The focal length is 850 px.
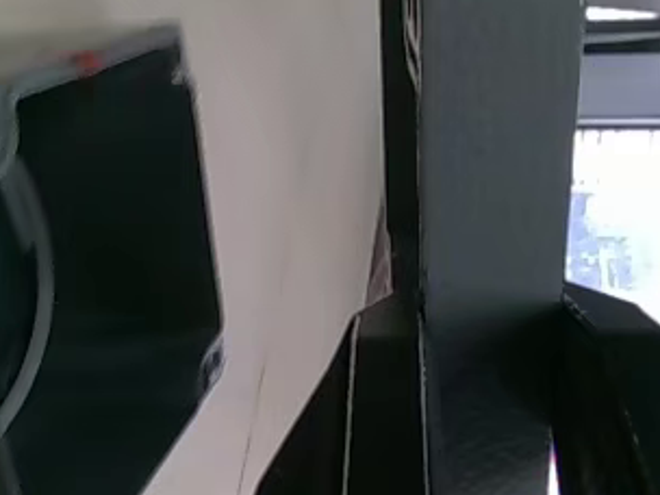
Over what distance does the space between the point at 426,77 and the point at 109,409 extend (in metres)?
0.110

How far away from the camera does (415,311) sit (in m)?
0.091

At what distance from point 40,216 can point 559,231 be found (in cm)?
11.1

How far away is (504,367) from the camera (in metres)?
0.091

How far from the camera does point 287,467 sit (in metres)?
0.070

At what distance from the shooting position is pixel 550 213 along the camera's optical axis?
3.29 inches

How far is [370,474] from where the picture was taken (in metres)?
0.067

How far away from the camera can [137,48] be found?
0.140 metres

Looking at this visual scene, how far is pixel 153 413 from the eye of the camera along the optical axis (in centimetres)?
16.6

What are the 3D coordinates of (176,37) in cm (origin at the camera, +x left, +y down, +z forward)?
(2.8, -3.9, 15.8)

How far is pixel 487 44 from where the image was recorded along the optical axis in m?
0.077

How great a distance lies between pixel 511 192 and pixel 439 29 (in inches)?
0.68

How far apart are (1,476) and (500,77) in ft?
0.255

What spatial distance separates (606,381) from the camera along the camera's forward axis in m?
0.075

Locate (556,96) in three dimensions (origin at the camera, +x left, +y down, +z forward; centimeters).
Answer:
(-2.1, -1.4, 7.9)

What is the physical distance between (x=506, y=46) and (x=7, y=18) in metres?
0.127

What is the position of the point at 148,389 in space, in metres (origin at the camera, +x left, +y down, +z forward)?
(0.036, 0.028, 0.170)
